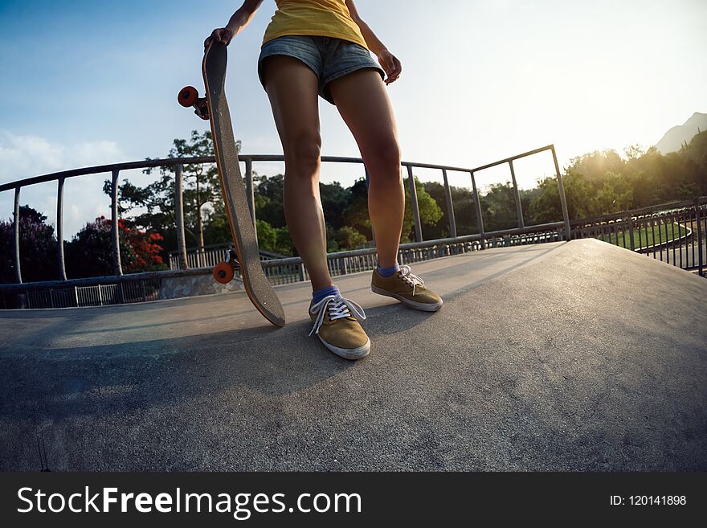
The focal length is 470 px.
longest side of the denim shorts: 0.35 meters
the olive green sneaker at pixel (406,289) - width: 0.09 meters
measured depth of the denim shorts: 1.30 meters
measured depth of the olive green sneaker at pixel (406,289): 1.40 meters
